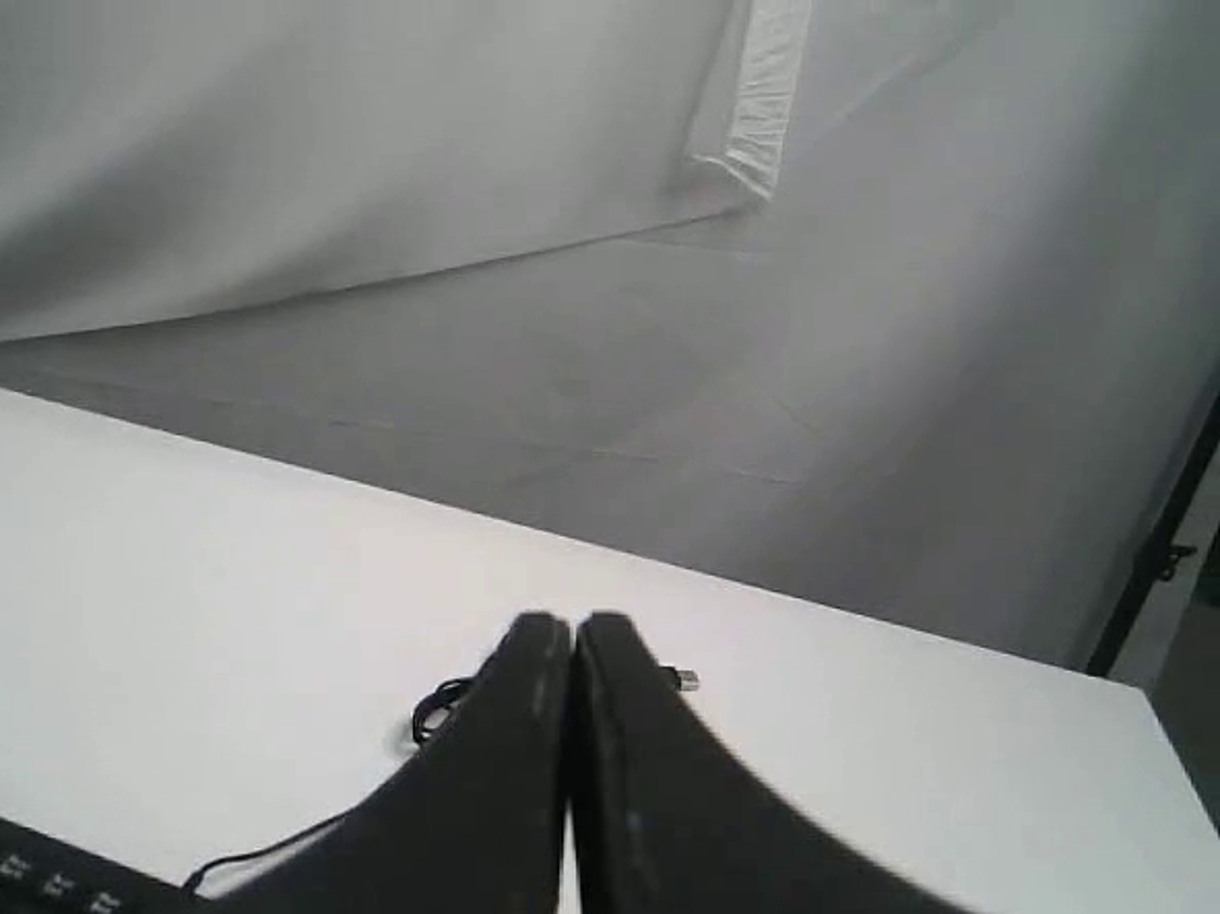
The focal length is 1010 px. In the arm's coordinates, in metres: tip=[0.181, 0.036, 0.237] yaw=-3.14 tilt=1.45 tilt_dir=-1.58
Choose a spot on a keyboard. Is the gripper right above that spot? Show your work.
Keyboard: pixel (7, 908)
Spot straight below the gripper: below the image
Error right in the image ~ -0.145 m
Error up in the image ~ 0.142 m
Image right, in the arm's axes = (cos(yaw), sin(yaw)) = (cos(-3.14), sin(-3.14)) = (-1.000, -0.002)
Image up, in the arm's axes = (-sin(yaw), cos(yaw)) = (0.002, -1.000)
Move = error right * image right + error up * image up = -0.145 * (-1.000, -0.002) + 0.142 * (0.002, -1.000) = (0.145, -0.142) m
Goal = tip + move = (0.181, 0.036) + (0.145, -0.142) = (0.326, -0.106) m
Distance to move = sqrt(0.145**2 + (-0.142)**2) = 0.203 m
Lined up (within 0.02 m)? 0.203 >= 0.02, so no
